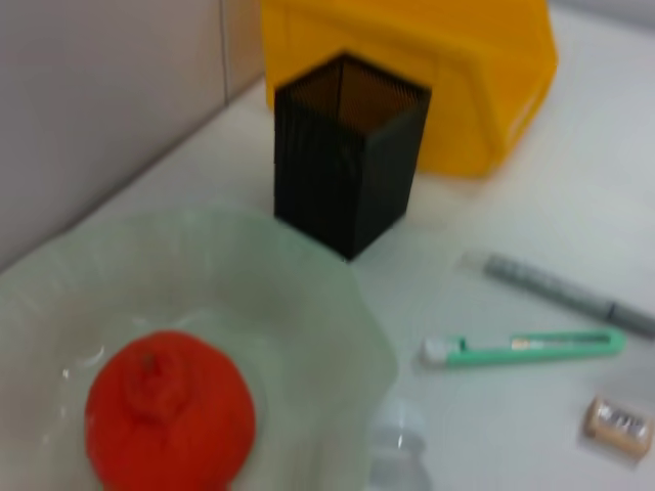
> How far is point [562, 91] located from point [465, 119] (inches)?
About 8.5 inches.
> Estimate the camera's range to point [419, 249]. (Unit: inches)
17.5 inches.
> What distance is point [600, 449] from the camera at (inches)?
That's 13.5 inches.
